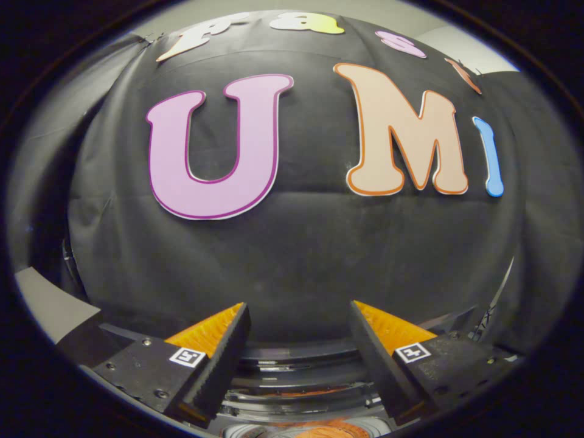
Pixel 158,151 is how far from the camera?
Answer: around 0.287 meters
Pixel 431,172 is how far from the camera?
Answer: around 0.306 meters
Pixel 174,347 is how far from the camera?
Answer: around 0.062 meters
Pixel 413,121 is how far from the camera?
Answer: around 0.290 meters
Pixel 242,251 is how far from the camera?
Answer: around 0.313 meters
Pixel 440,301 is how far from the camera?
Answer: around 0.345 meters
